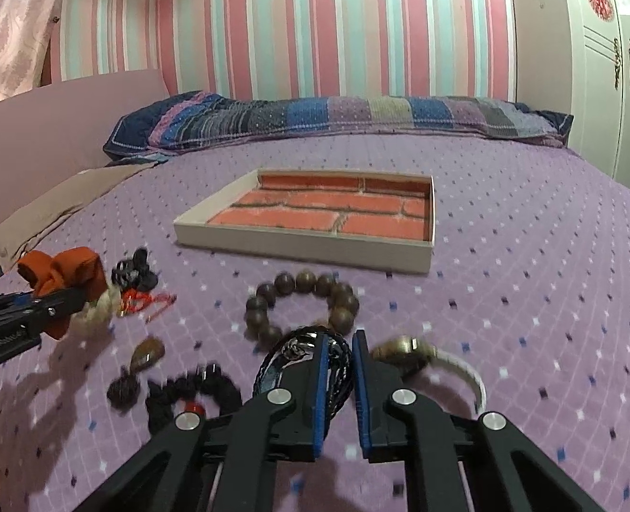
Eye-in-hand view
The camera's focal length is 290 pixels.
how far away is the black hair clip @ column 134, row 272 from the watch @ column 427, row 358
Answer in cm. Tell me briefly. They're about 30.1 cm apart.
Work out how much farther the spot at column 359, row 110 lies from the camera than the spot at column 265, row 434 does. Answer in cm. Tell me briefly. About 97.7 cm.
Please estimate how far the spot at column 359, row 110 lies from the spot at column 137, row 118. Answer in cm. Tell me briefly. About 110.7 cm apart.
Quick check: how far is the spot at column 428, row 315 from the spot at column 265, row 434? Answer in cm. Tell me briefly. Just about 19.6 cm.
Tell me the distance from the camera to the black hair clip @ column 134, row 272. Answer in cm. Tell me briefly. 28.6 cm or so.
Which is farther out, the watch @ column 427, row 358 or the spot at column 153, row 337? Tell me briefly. The spot at column 153, row 337 is deeper.
